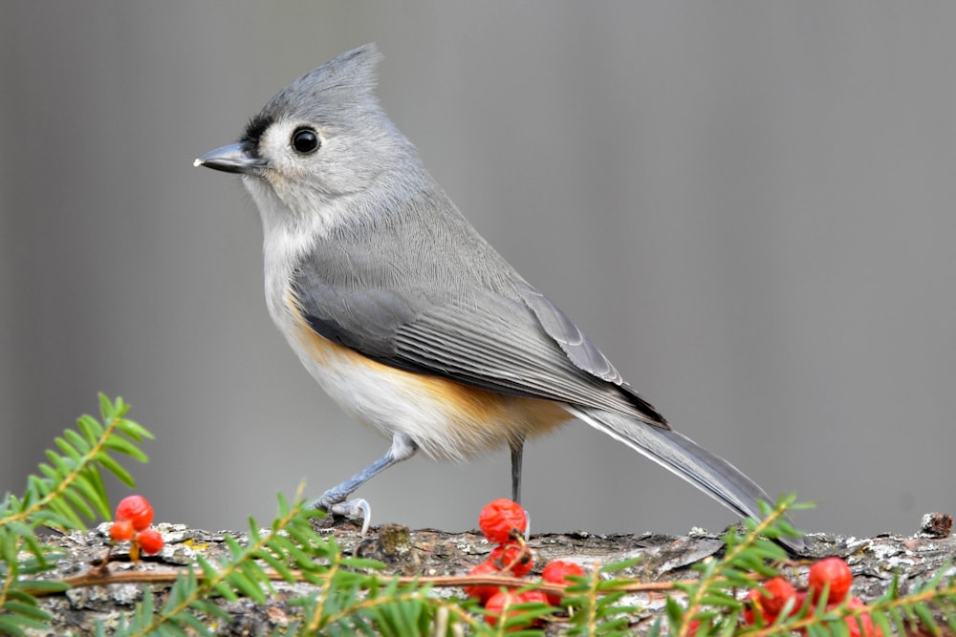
The real-world width of the bird at <423, 302> is close to 64 millimeters.
